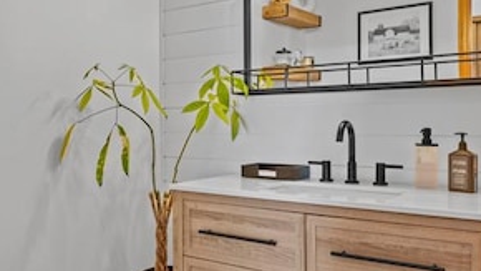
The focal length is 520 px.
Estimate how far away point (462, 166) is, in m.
1.886
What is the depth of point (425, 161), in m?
1.977
